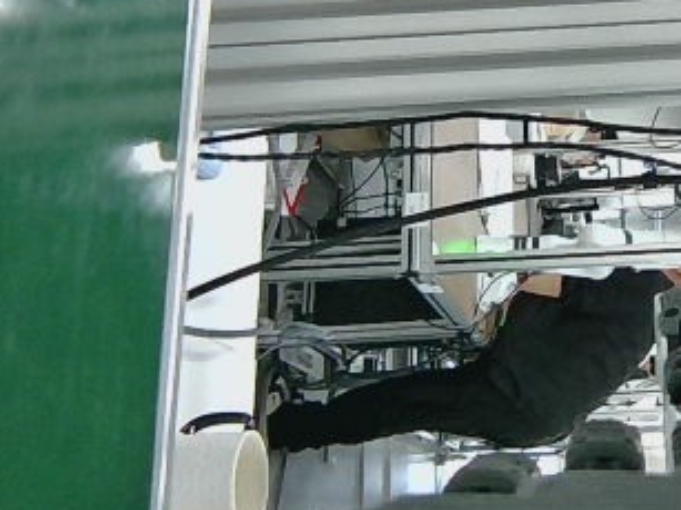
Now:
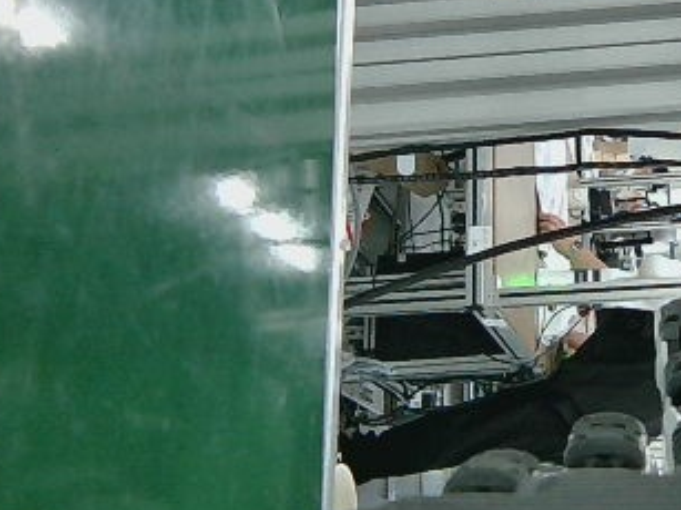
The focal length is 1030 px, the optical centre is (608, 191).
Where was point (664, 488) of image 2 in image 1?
on the gripper
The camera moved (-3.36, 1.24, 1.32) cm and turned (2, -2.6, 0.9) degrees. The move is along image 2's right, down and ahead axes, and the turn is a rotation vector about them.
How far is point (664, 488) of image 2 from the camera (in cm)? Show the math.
In image 1: it moves with the camera, so can't triangulate
Depth ≈ 9.5 cm
